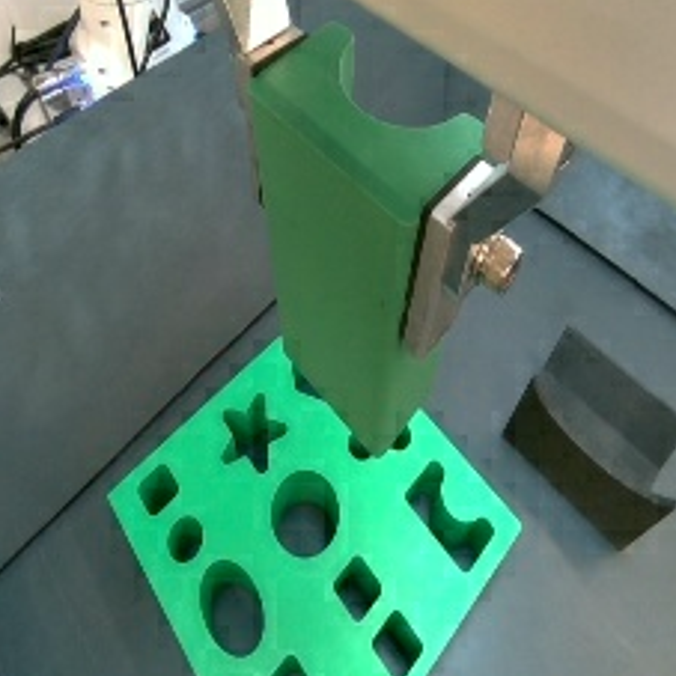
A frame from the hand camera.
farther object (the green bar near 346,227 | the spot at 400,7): green bar near 346,227
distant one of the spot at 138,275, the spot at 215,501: spot at 138,275
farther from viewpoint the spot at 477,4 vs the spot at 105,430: spot at 105,430
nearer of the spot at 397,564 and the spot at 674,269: spot at 397,564
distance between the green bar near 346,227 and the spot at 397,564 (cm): 26.8
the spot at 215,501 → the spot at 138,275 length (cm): 17.2
